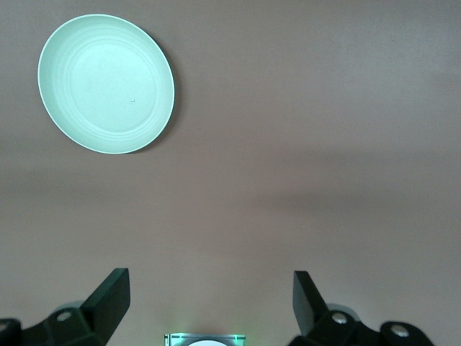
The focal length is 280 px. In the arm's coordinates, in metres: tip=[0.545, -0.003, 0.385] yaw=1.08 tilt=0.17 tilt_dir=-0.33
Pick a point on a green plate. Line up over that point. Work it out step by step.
Green plate: pixel (105, 83)
Spot straight below the gripper: (218, 150)
Error right in the image ≈ -0.197 m
Error up in the image ≈ 0.124 m
Image right, in the arm's axes = (cos(yaw), sin(yaw)) = (cos(1.08), sin(1.08)) = (0.471, 0.882)
Image up, in the arm's axes = (-sin(yaw), cos(yaw)) = (-0.882, 0.471)
Move = error right × image right + error up × image up = -0.197 × (0.471, 0.882) + 0.124 × (-0.882, 0.471) = (-0.202, -0.115) m
New position = tip + move = (0.545, -0.003) + (-0.202, -0.115) = (0.343, -0.118) m
Distance to move = √((-0.202)² + (-0.115)²) = 0.232 m
Lined up before the move (within 0.02 m)? 0.232 ≥ 0.02, so no
